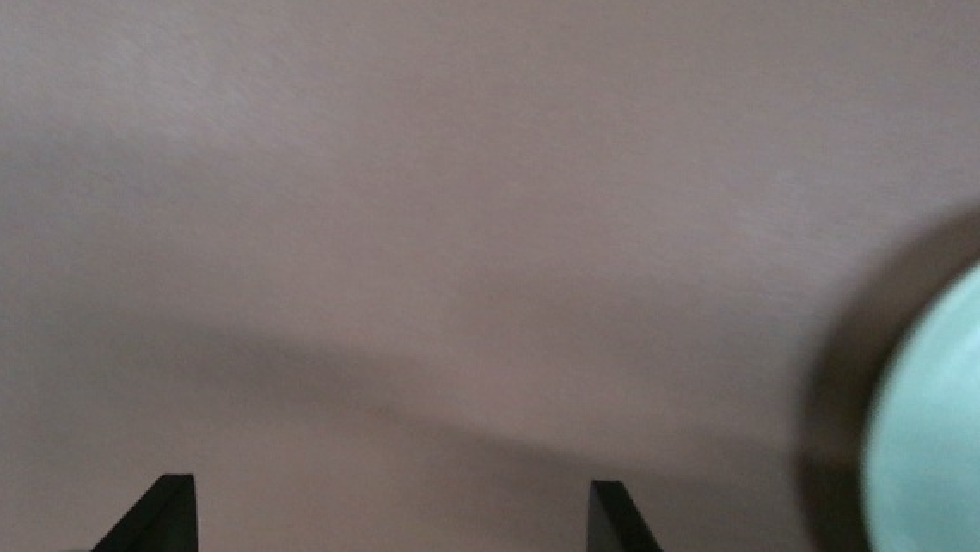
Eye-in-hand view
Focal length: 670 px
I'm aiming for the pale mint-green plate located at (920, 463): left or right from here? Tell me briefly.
I'm going with right.
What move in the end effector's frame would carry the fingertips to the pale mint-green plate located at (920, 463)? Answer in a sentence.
Move the gripper 19.0 cm right, 2.0 cm down and 8.0 cm forward.
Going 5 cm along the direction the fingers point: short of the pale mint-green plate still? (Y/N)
Y.
